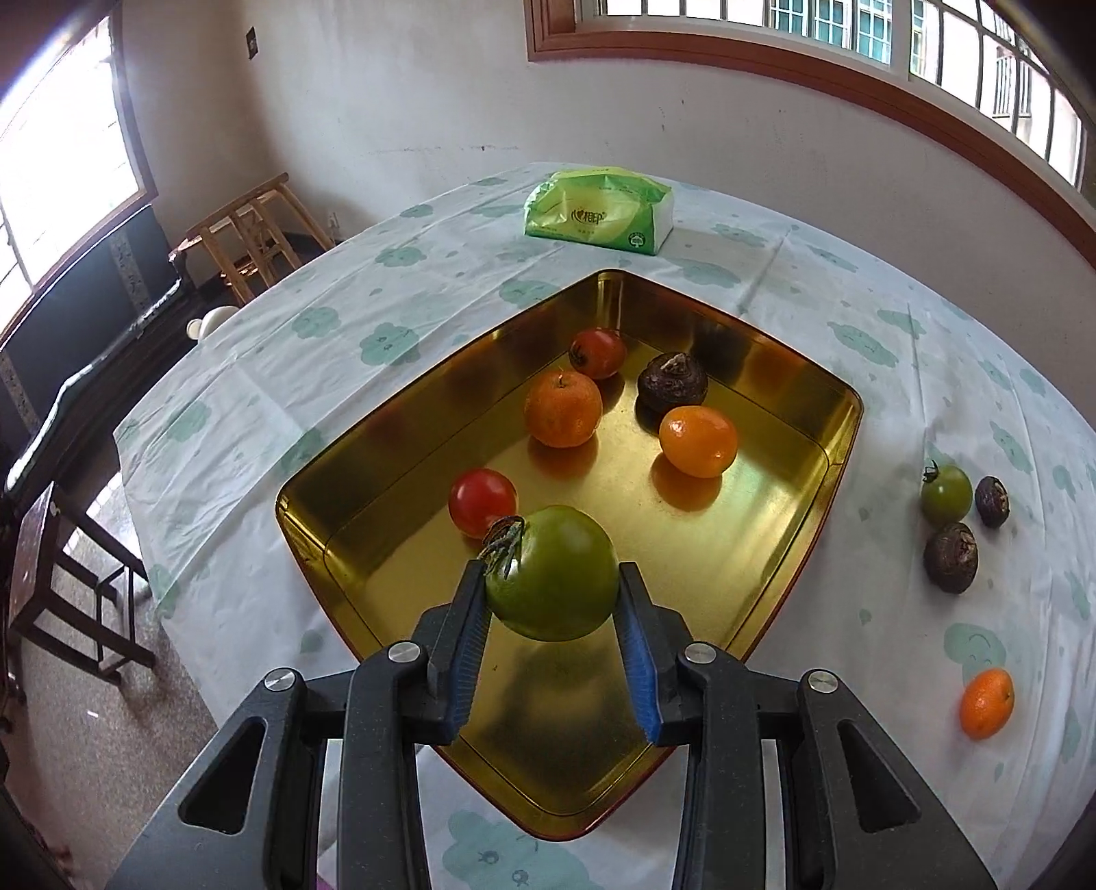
The side of the image the red tomato at [481, 496] must move toward to reach the orange at [698, 440] is the right.
Vertical direction in the photo, the orange at [698, 440] to the green tissue pack: up.
In terms of distance from the viewer, the red tomato at [481, 496] is, compared with the green tissue pack, closer.
the orange at [698, 440] is the destination; in depth from the camera, the green tomato at [553, 569] goes farther
The way the red tomato at [481, 496] must go, vertically in the frame, to land at the green tissue pack is up.
The way the green tomato at [553, 569] must go, vertically in the frame, to land at the green tissue pack is up.
